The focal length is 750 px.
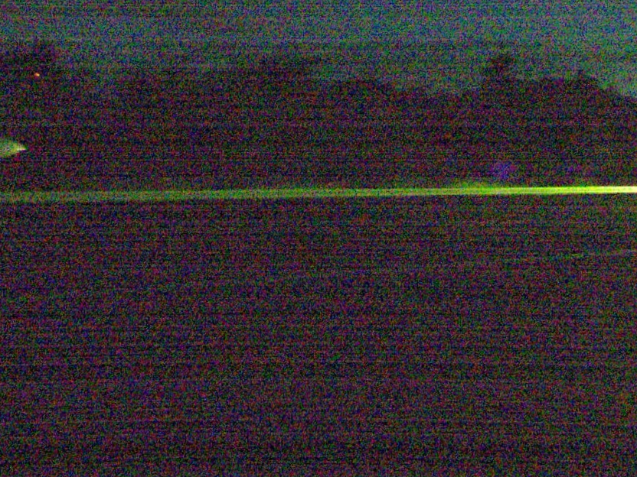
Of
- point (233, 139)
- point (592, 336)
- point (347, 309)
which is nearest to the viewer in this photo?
point (592, 336)

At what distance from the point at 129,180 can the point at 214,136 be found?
4.99m

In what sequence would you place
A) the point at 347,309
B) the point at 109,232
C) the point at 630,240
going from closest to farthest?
the point at 347,309 < the point at 109,232 < the point at 630,240

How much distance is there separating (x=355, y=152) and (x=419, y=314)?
32.4m

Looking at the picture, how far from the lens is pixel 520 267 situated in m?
10.1

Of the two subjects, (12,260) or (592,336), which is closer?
(592,336)

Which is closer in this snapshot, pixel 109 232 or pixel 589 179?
pixel 109 232

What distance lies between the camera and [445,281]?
29.3 ft

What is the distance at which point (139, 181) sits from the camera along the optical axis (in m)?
31.5

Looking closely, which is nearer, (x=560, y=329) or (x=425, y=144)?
(x=560, y=329)

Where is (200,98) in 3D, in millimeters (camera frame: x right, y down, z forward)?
(-5412, -6129, 33888)

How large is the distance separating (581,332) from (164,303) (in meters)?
3.82

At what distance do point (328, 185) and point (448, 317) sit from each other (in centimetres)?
3108

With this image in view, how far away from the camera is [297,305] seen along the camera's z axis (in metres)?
7.42

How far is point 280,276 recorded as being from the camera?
29.6ft

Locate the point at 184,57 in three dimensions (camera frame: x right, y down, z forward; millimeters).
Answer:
(-5826, -7536, 32046)

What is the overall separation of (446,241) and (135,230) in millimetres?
5404

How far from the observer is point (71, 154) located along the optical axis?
97.7 feet

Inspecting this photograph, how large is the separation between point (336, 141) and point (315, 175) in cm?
209

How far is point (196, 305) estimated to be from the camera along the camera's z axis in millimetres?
7298

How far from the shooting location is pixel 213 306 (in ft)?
23.9

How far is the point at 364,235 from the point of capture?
12.2 meters

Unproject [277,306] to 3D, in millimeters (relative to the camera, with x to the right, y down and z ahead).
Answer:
(-397, 619, 7280)
